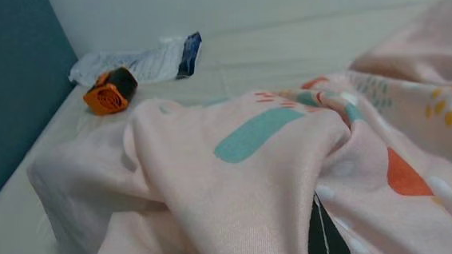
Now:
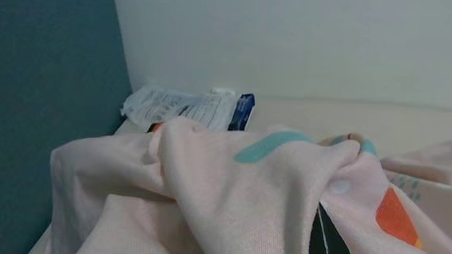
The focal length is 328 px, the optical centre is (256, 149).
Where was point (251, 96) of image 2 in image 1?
[197, 34]
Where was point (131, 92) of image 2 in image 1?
[76, 59]
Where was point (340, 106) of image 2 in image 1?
[288, 25]
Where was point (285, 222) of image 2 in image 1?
moved
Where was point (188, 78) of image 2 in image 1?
[130, 33]
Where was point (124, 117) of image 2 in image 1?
[74, 82]
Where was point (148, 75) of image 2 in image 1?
[90, 39]
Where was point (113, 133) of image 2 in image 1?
[66, 101]
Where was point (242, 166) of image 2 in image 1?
moved
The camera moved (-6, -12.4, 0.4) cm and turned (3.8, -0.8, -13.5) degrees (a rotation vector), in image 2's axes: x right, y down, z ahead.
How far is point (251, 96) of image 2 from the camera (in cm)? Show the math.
Same point in image 1: (197, 34)
Lens distortion: small
With the camera's turn undone = (197, 34) rotated by (-3.8, 0.8, 13.5) degrees = (228, 48)
Shift in y = 48 - 96 = -48 px
Pixels from centre = 48 - 149 = -101 px
Depth = (focal length · move down - pixels from centre · move ahead) / shift = (328 · (-12.4) - (-101) · 0.4) / (-48) = (-4067.2 - (-40.4)) / (-48) = -4026.8 / (-48) = 83.9 cm
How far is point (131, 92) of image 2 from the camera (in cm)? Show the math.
Same point in image 1: (76, 59)
Lens distortion: small
With the camera's turn undone = (76, 59) rotated by (-3.8, 0.8, 13.5) degrees = (108, 45)
Shift in y = 45 - 92 = -47 px
Pixels from centre = 45 - 149 = -104 px
Depth = (focal length · move down - pixels from centre · move ahead) / shift = (328 · (-12.4) - (-104) · 0.4) / (-47) = (-4067.2 - (-41.6)) / (-47) = -4025.6 / (-47) = 85.7 cm
